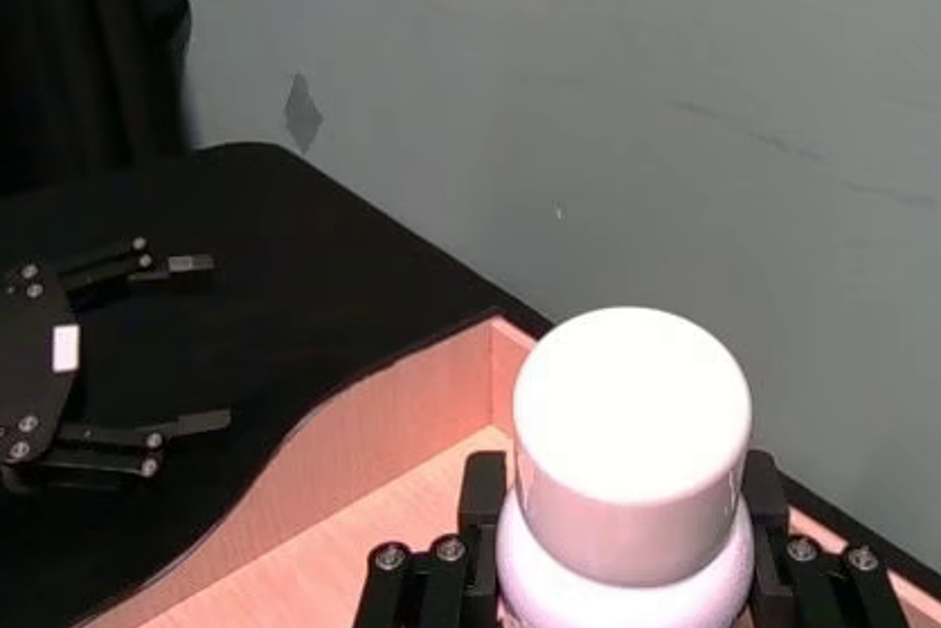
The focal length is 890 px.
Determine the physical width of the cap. approx. 0.031 m
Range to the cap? approx. 0.121 m
